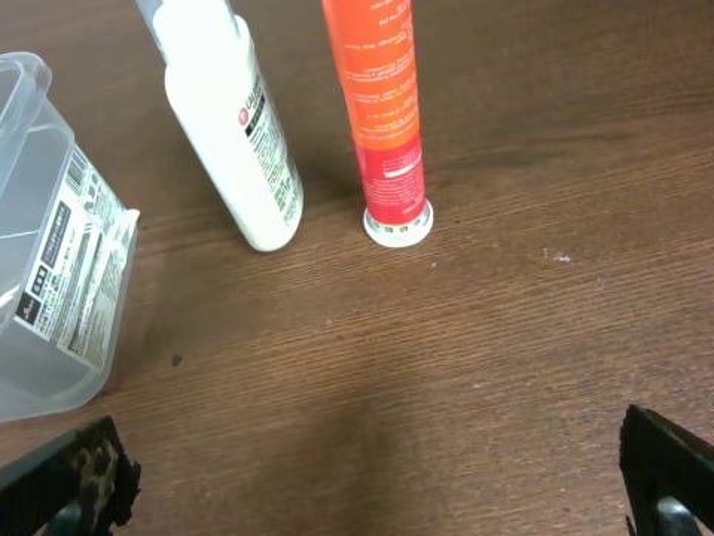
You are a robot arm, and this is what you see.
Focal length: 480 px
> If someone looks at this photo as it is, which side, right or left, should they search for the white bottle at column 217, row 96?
left
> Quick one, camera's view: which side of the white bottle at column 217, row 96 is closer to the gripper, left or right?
right
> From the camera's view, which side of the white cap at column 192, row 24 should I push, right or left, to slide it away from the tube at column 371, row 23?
right
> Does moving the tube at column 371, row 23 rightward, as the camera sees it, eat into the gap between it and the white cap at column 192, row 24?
no
